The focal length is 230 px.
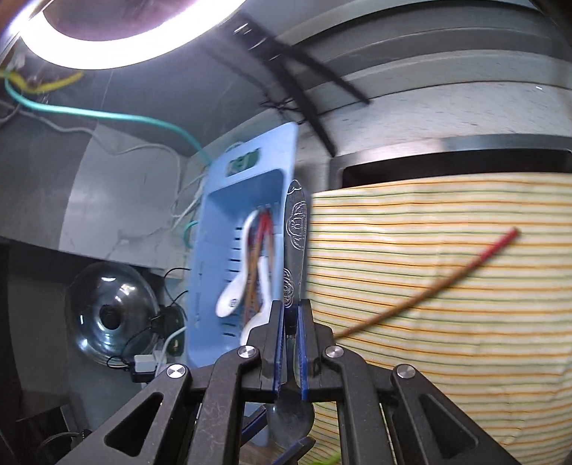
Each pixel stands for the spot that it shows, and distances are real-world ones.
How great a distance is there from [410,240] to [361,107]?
0.729ft

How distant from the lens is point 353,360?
7.2 cm

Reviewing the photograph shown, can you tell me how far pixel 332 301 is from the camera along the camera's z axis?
0.717ft

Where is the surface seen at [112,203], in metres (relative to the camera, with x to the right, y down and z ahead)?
(-0.381, -0.070, 0.399)

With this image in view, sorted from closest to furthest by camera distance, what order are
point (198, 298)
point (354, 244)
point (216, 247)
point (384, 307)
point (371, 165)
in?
point (384, 307) → point (354, 244) → point (371, 165) → point (198, 298) → point (216, 247)

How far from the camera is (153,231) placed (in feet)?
1.56

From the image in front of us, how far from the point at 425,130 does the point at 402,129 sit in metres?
0.03

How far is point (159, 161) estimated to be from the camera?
48.7cm

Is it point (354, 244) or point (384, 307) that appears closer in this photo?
point (384, 307)

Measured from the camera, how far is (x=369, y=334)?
188mm

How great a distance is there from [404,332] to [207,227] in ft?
0.98

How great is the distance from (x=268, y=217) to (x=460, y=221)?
0.25 m

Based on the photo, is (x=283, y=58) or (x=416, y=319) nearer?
(x=416, y=319)

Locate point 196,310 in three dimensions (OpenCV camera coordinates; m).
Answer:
(-0.136, 0.115, 0.314)

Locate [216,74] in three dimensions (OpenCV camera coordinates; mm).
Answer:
(-107, -242, 280)

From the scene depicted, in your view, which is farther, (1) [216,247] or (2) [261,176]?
(1) [216,247]

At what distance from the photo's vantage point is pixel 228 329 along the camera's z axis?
344 millimetres

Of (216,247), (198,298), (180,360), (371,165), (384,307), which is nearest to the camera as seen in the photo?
(384,307)

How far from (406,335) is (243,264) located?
0.24m

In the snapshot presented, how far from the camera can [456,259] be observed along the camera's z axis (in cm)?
15.2

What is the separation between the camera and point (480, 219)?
14.4 cm

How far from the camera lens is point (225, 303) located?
324 mm

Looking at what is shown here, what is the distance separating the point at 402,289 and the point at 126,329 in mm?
656
